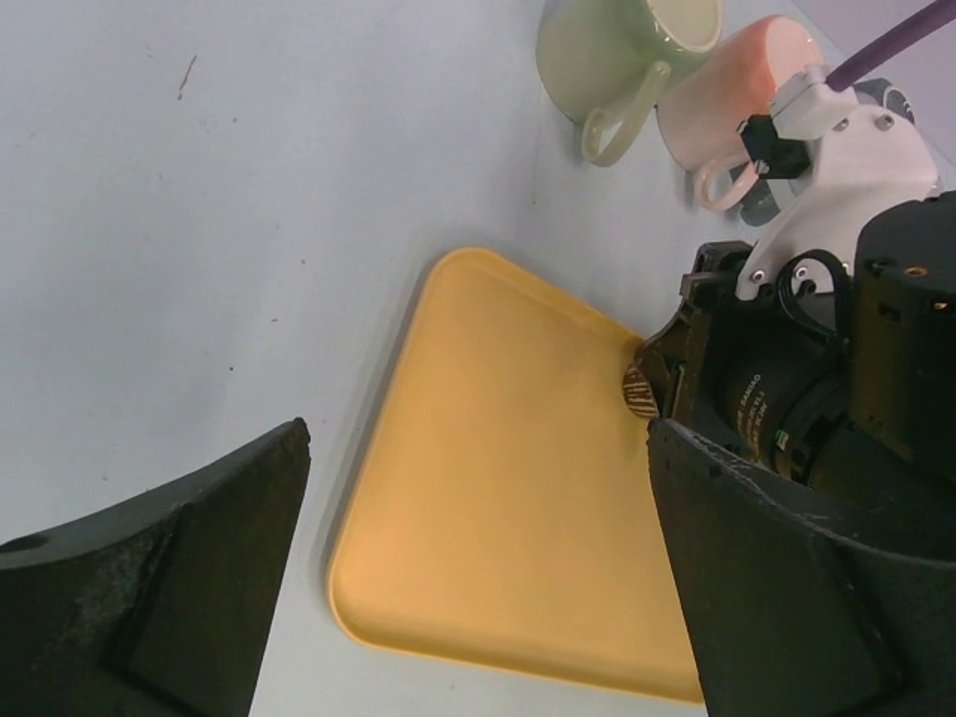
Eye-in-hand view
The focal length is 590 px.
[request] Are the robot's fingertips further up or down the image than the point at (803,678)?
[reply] up
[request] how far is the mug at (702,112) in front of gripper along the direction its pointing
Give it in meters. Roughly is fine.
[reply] 0.32
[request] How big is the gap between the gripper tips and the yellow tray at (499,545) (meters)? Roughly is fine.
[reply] 0.20
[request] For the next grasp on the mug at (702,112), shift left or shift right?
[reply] right
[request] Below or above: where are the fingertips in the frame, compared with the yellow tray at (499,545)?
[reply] above
